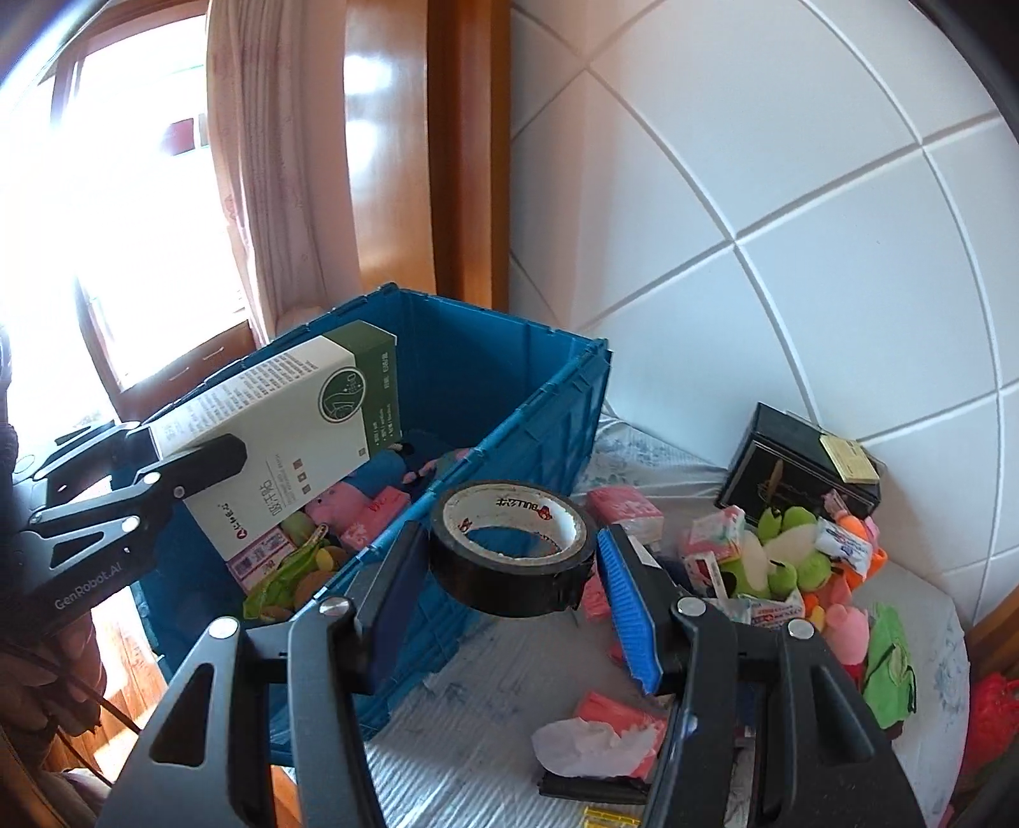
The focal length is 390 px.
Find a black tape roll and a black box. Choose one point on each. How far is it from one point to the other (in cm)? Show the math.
Black tape roll: at (483, 579), depth ≈ 10.3 cm
Black box: at (776, 438), depth ≈ 52.9 cm
Offset across the image ≈ 44.2 cm
Depth offset = 52.9 - 10.3 = 42.6 cm
Distance = √(offset across the image² + depth offset²) = √(44.2² + 42.6²) = 61.4 cm
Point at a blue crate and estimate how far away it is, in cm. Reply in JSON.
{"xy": [514, 389], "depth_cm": 59.9}
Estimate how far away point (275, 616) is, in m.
0.386
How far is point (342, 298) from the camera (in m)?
1.379
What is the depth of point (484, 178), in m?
0.619
